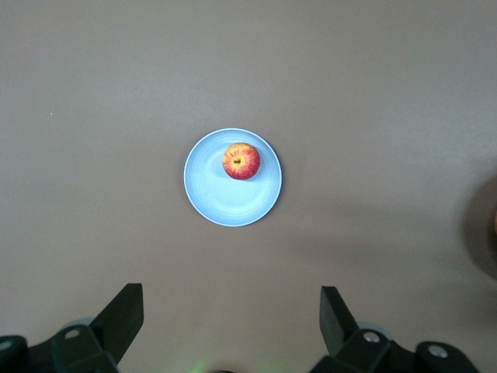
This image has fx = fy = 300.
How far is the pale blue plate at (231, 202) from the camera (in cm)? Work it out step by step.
True span ≈ 20.0 cm
Opposite edges: (232, 128), (232, 226)
Apparent span = 226 − 128 = 98 px
Depth = focal length × true span / apparent span = 300 × 20.0 / 98 = 61.2 cm
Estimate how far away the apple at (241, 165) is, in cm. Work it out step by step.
True span ≈ 6.9 cm
Opposite edges: (241, 142), (241, 179)
Apparent span = 179 − 142 = 37 px
Depth = focal length × true span / apparent span = 300 × 6.9 / 37 = 55.9 cm
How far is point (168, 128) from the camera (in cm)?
63.0
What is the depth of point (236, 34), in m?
0.59
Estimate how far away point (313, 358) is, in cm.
67.3
